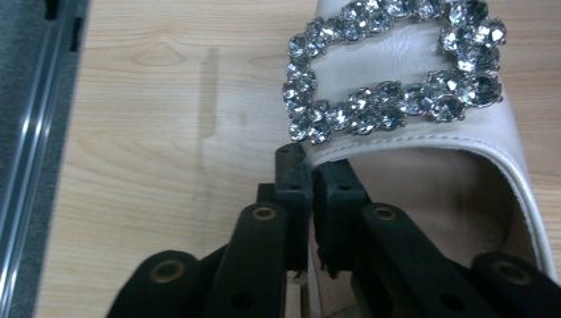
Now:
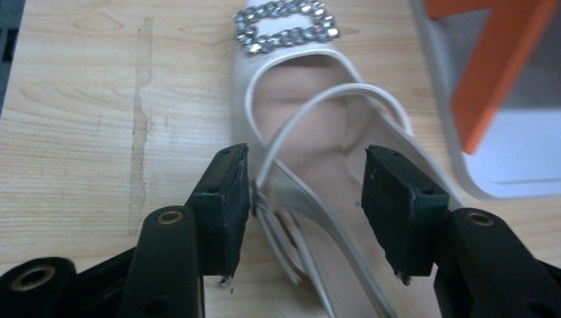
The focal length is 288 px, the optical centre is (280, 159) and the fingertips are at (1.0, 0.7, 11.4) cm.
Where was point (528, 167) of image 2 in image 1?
out of view
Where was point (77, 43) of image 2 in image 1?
[135, 82]
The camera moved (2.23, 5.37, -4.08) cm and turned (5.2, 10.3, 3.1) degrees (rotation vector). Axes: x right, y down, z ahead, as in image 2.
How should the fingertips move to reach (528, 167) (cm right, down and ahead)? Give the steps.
In image 1: out of view, so can't triangulate
Depth: about 19.3 cm
Right of the camera: about 16.8 cm
Down from the camera: about 0.6 cm
Offset = (right, down, depth) - fingertips = (16.8, 0.6, 19.3) - (1.0, 0.7, 11.4) = (15.8, -0.1, 7.9) cm
Is that point where the fingertips would close? no
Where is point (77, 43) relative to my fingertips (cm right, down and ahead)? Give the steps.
In image 1: (135, 82)
Lens distortion: small
Corrected for the turn = (135, 82) rotated by (-5.2, -10.3, -3.1) degrees = (63, 112)
Disparity in y = 112 - 43 = 69 px
Pixels from centre = 112 - 159 = -47 px
Depth = (focal length * move down - pixels from centre * move ahead) / disparity = (288 * 5.37 - (-47) * (-4.08)) / 69 = (1546.56 - 191.76) / 69 = 1354.8 / 69 = 19.6 cm
Right of the camera: about -14.0 cm
Down from the camera: about -8.0 cm
Offset = (right, down, depth) - fingertips = (-14.0, -8.0, 19.6) - (1.0, 0.7, 11.4) = (-15.0, -8.7, 8.2) cm
Is that point where the fingertips would close? no
